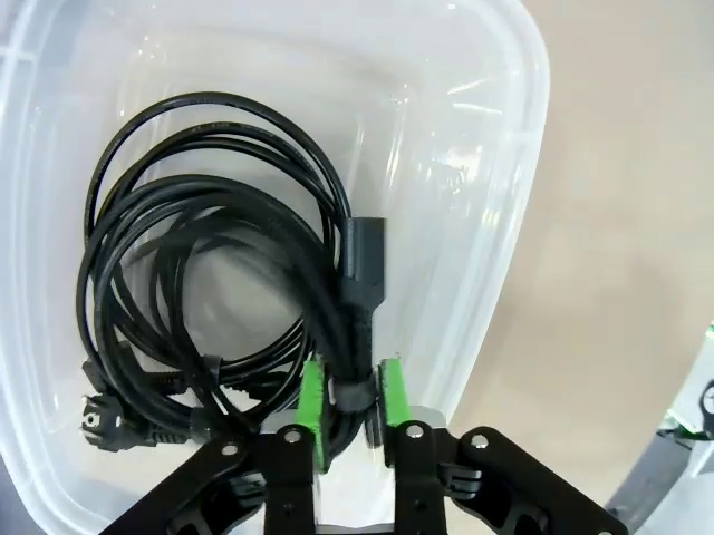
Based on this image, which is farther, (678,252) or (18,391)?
(678,252)

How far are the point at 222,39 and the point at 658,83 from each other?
31.1 cm

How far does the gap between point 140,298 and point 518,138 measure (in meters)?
0.216

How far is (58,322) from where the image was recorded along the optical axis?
0.619 ft

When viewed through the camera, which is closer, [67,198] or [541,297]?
[67,198]

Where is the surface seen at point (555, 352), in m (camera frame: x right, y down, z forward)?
(0.156, 0.062, 0.288)

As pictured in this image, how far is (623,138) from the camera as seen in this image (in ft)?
0.779

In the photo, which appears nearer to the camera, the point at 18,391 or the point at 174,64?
the point at 18,391

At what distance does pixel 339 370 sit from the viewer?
0.138 meters

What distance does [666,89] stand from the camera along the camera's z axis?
0.227 meters

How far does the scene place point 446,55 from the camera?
21.3 cm

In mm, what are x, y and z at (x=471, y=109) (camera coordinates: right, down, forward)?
(70, -100, 225)

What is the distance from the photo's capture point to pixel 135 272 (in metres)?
0.215

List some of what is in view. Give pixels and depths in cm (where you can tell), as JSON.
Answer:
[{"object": "round plug", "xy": [102, 421], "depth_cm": 19.3}, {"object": "block-shaped connector", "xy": [364, 251], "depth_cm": 13.5}, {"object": "bin", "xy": [520, 168]}]

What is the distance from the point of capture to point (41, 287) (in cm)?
16.8

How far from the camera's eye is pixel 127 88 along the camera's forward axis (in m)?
0.186

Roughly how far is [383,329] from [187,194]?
149mm

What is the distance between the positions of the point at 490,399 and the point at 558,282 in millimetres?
105
